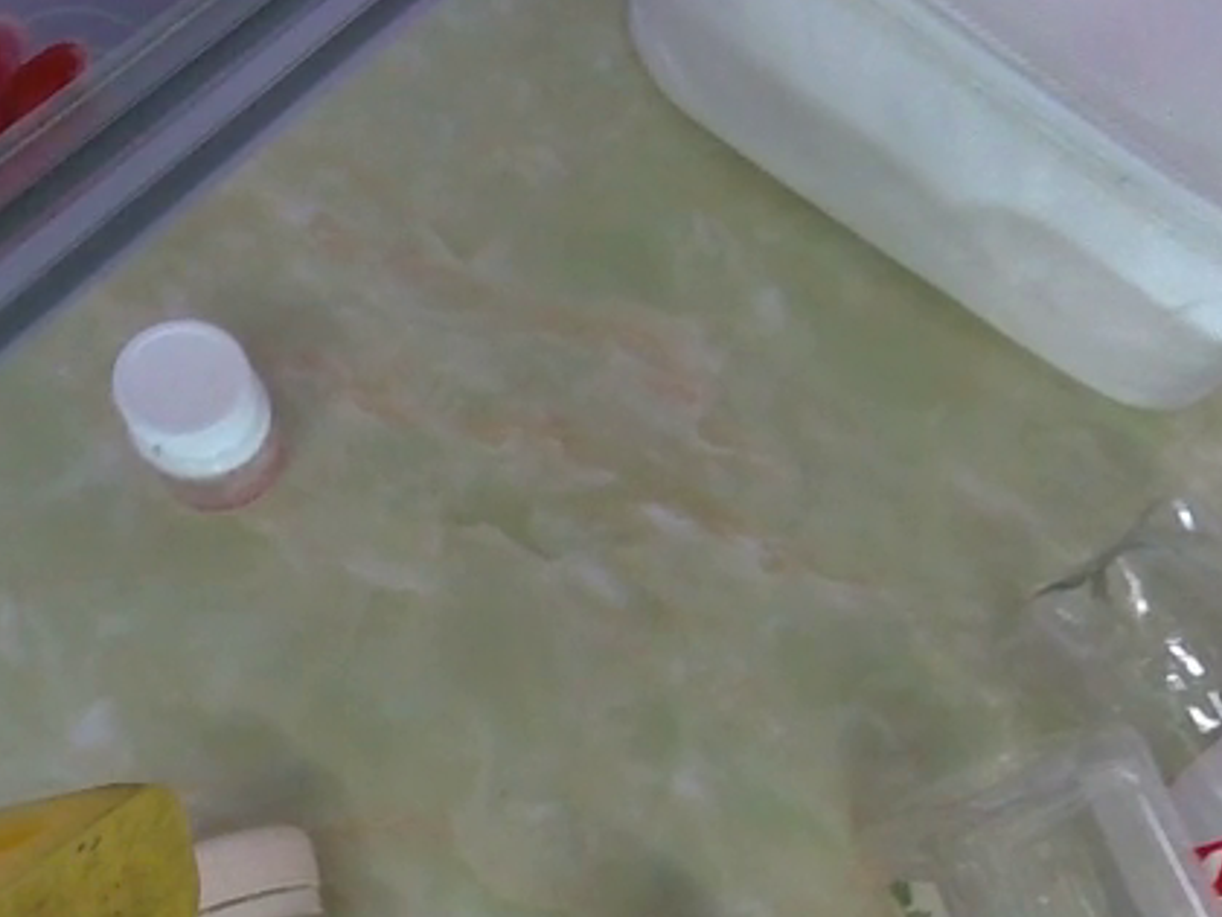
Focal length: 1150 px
(1) Was the camera aimed too far left to have the white cap at [193, 400] centred?
A: yes
B: no
Solution: B
(2) Should a person facing the camera turn right to look at the white cap at [193, 400]?
A: yes
B: no
Solution: A
